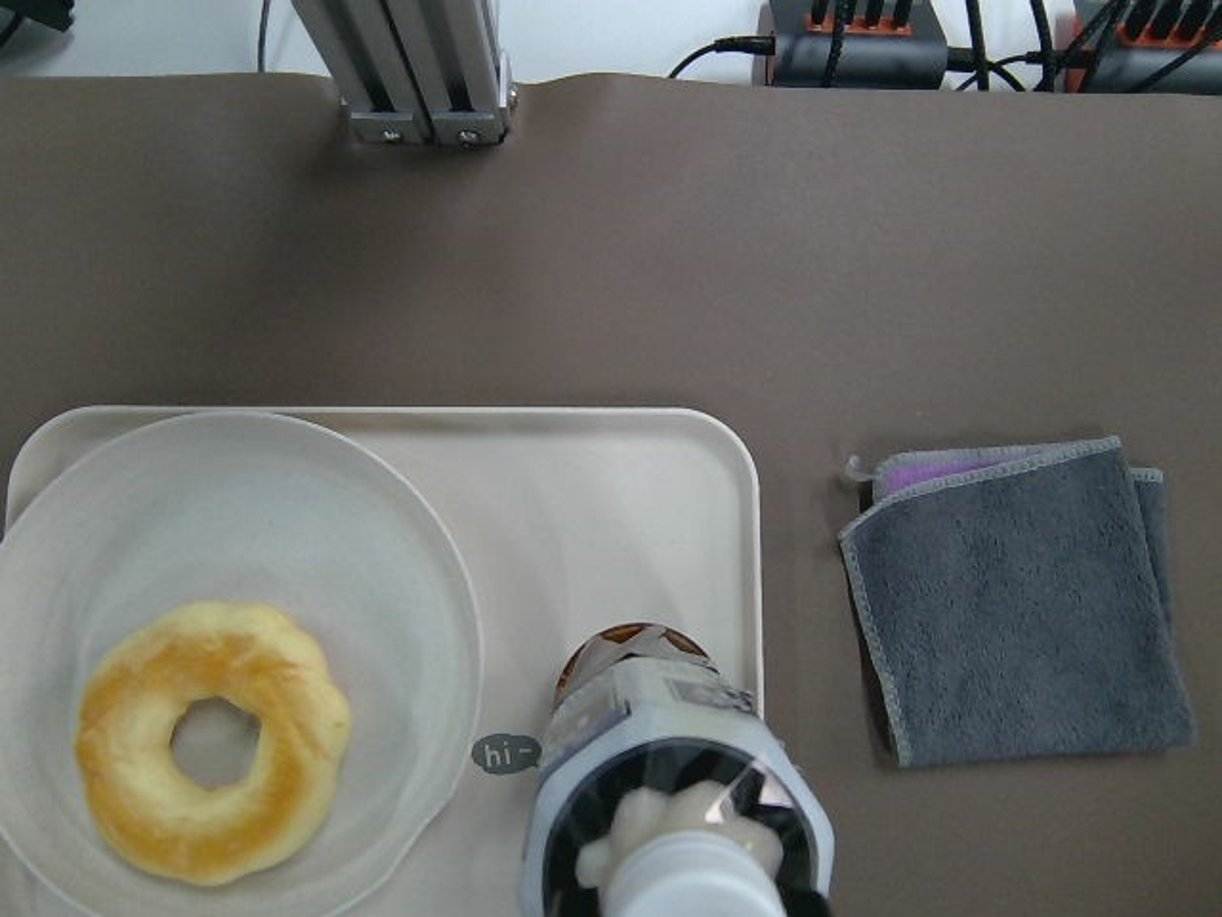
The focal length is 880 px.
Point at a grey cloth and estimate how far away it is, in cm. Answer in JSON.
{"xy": [1007, 568], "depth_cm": 36.6}
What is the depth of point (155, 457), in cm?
35.5
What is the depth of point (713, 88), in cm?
39.7
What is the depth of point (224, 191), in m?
0.389
